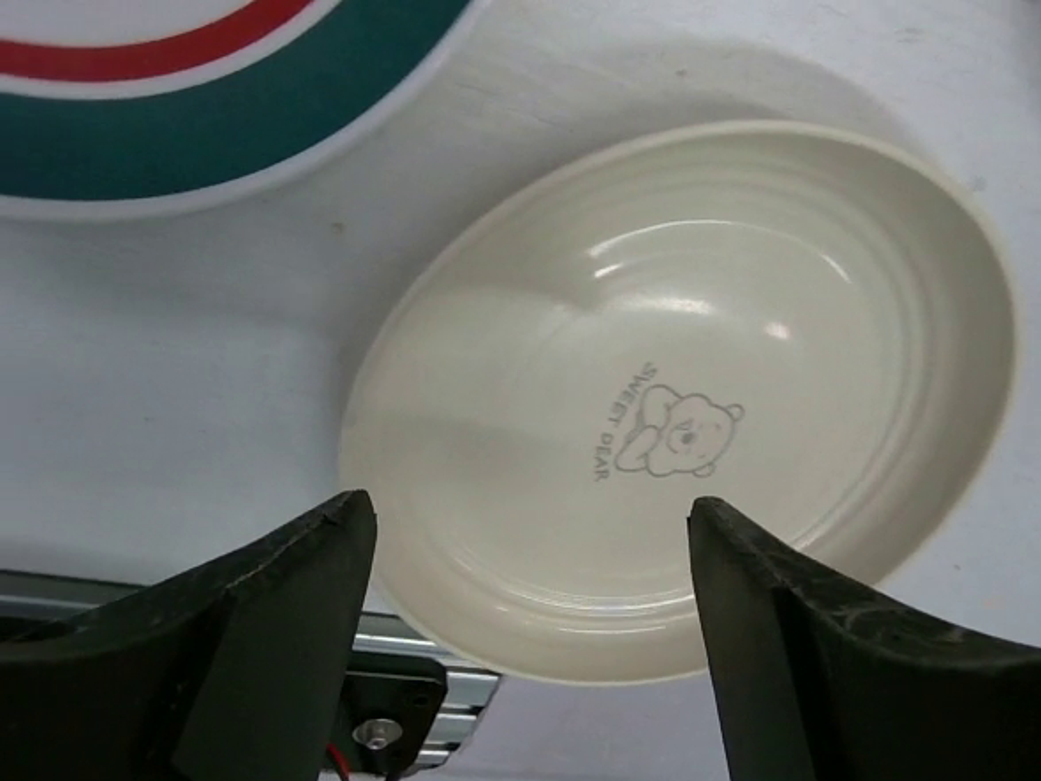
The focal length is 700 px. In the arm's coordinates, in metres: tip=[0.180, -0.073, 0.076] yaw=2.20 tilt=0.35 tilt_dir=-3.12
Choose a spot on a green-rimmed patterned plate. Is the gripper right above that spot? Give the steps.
Green-rimmed patterned plate: pixel (147, 107)
Spot straight below the gripper: (492, 366)
Error right in the image ≈ -0.067 m
Error up in the image ≈ 0.075 m
Image right, in the arm's axes = (cos(yaw), sin(yaw)) = (cos(2.20), sin(2.20)) = (-0.589, 0.808)
Image up, in the arm's axes = (-sin(yaw), cos(yaw)) = (-0.808, -0.589)
Move = error right × image right + error up × image up = -0.067 × (-0.589, 0.808) + 0.075 × (-0.808, -0.589) = (-0.021, -0.098) m
Goal = tip + move = (0.180, -0.073) + (-0.021, -0.098) = (0.159, -0.171) m
Distance to move = √((-0.021)² + (-0.098)²) = 0.100 m
Lined up (within 0.02 m)? 0.100 ≥ 0.02, so no
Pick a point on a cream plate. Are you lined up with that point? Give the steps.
Cream plate: pixel (753, 314)
Spot straight below the gripper: (492, 366)
Error right in the image ≈ 0.078 m
Error up in the image ≈ 0.010 m
Image right, in the arm's axes = (cos(yaw), sin(yaw)) = (cos(2.20), sin(2.20)) = (-0.589, 0.808)
Image up, in the arm's axes = (-sin(yaw), cos(yaw)) = (-0.808, -0.589)
Move = error right × image right + error up × image up = 0.078 × (-0.589, 0.808) + 0.010 × (-0.808, -0.589) = (-0.054, 0.057) m
Goal = tip + move = (0.180, -0.073) + (-0.054, 0.057) = (0.126, -0.016) m
Distance to move = √((-0.054)² + 0.057²) = 0.079 m
Lined up (within 0.02 m)? 0.079 ≥ 0.02, so no
